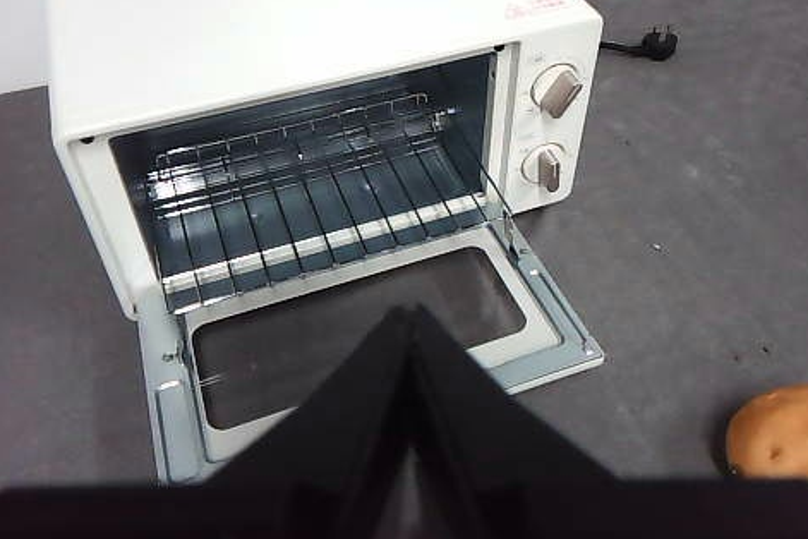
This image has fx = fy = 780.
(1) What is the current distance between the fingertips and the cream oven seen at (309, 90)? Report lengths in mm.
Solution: 376 mm
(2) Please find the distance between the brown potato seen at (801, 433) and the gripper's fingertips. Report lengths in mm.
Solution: 432 mm
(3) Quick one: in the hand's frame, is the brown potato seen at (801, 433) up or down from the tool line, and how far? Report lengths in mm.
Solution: down: 236 mm
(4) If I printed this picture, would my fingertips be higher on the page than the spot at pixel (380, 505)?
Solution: yes
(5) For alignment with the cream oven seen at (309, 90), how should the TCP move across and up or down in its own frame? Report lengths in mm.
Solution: left: 62 mm; down: 49 mm
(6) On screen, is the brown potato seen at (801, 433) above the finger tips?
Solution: no
